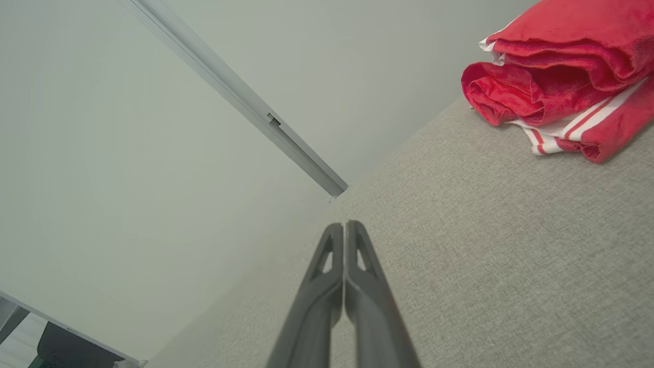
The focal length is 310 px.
Input: Of pixel (253, 239) and pixel (450, 36), which lies nearer to the camera?
Output: pixel (450, 36)
Input: I want to know how far pixel (45, 365) is from the camera. (in centimetres) Just the number.
Output: 164.6
Input: How far does pixel (166, 223) lie from the point of view of this shot in centimetres? Just the number.
Output: 87.1
Input: What's the depth to pixel (43, 100) in centimetres? Just the number.
Output: 72.3
Input: What depth does the camera see pixel (480, 178) at in centimetres? Just the number.
Output: 25.7
